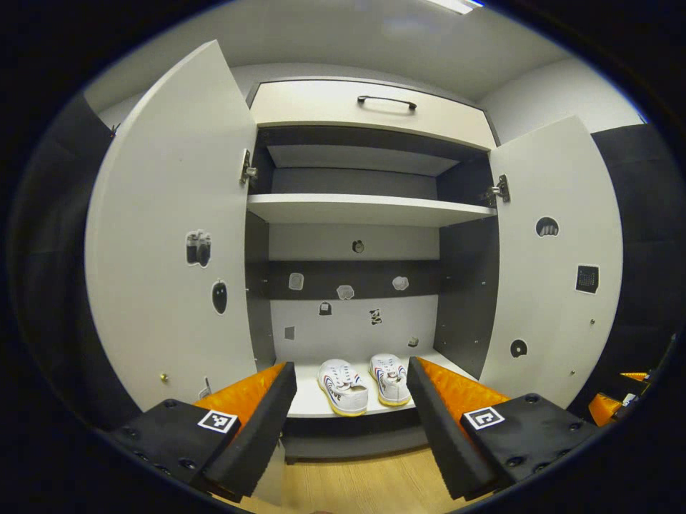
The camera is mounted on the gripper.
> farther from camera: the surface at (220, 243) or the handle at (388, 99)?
the handle at (388, 99)
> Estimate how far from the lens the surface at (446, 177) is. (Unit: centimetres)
58.8 centimetres
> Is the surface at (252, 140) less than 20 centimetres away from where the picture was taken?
no
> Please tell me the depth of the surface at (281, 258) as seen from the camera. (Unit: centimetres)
61.5 centimetres
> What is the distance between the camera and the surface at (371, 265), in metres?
0.644 metres
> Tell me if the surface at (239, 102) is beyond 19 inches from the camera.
no
